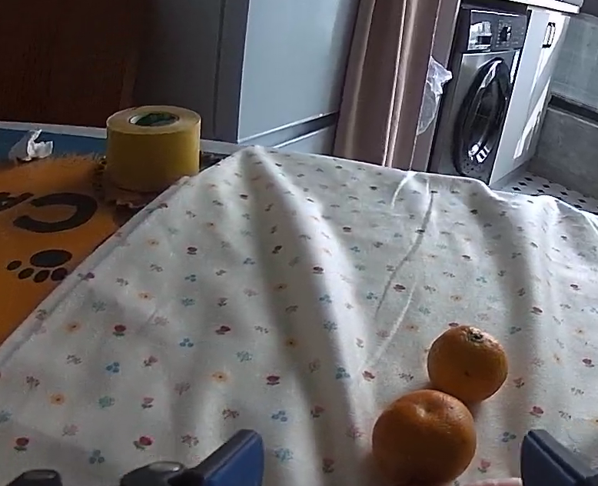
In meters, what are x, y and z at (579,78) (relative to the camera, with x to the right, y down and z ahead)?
(1.383, -0.871, 2.573)

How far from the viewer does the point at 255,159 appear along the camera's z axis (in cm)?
49.9

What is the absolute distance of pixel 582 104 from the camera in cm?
260.2

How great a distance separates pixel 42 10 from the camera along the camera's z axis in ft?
3.148

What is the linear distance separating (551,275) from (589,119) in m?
2.601

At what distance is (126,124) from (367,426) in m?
0.323

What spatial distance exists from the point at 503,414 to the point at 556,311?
0.114 m

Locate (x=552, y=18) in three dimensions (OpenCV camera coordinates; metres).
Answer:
(1.032, -0.988, 2.140)

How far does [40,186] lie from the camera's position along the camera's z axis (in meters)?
0.452

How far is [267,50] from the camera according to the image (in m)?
0.963

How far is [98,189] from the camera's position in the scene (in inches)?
17.67

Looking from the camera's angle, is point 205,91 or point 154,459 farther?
point 205,91

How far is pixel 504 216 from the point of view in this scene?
0.443 metres

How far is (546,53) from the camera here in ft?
7.409

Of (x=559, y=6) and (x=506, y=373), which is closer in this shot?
(x=506, y=373)

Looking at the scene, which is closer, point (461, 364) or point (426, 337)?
point (461, 364)

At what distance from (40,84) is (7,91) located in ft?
0.248
